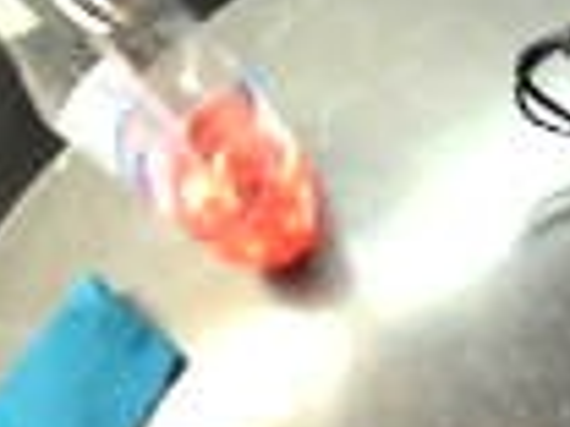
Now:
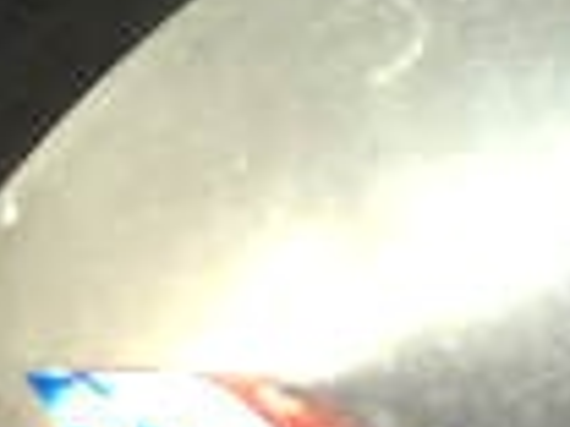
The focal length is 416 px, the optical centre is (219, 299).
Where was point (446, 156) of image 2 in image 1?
[294, 49]
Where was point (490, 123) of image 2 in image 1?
[314, 32]
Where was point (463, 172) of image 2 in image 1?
[300, 51]
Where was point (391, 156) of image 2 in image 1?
[271, 57]
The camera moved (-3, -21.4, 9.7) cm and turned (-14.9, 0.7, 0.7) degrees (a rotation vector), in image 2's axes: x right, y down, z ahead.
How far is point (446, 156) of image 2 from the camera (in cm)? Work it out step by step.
Match in image 1: (294, 49)
Lens distortion: too large to triangulate
Estimated depth ≈ 13.5 cm
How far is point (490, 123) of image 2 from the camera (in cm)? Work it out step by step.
Match in image 1: (314, 32)
Lens distortion: too large to triangulate
Estimated depth ≈ 12.6 cm
